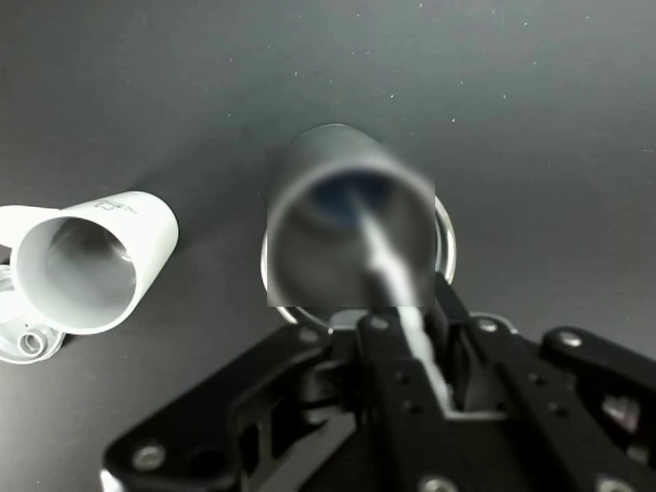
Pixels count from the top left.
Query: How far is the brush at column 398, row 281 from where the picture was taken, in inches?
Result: Estimated at 6.5 in.
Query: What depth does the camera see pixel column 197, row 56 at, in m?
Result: I'd estimate 0.405 m.
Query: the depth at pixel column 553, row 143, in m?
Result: It's 0.436 m away.
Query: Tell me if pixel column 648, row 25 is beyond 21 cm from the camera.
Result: yes
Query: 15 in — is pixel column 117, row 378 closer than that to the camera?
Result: no
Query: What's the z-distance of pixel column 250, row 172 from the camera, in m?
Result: 0.433 m, roughly.
